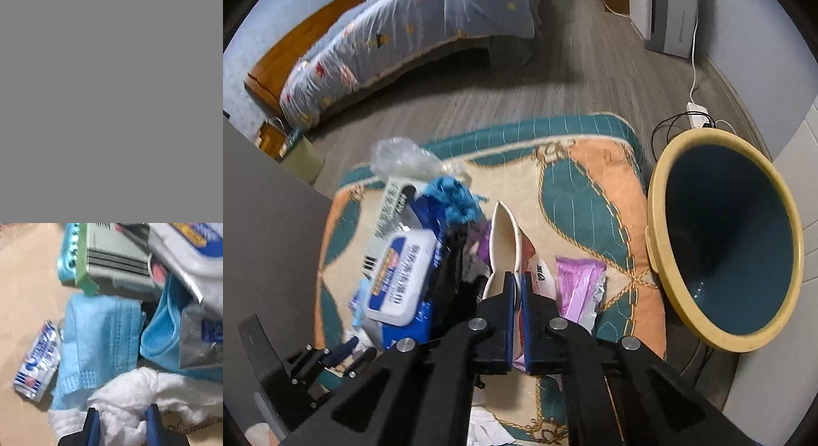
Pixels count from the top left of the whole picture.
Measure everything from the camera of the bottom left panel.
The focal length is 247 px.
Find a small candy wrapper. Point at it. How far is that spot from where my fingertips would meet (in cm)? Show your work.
Where the fingertips would meet: at (124, 418), depth ≈ 13.1 cm
Small candy wrapper: at (40, 362), depth ≈ 16.8 cm
Ahead = object depth - fingertip depth = 16.8 - 13.1 = 3.7 cm
Right of the fingertips ≈ -6.0 cm
Down from the fingertips ≈ -2.9 cm
Total distance = √(ahead² + right² + down²) = √(3.7² + (-6.0)² + (-2.9)²) = 7.6 cm
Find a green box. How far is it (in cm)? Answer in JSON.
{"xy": [108, 238], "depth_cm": 17.3}
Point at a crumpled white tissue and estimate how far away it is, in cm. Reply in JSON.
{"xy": [124, 430], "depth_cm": 12.8}
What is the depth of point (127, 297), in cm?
17.9
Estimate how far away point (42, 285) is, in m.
0.21
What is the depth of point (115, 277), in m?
0.17
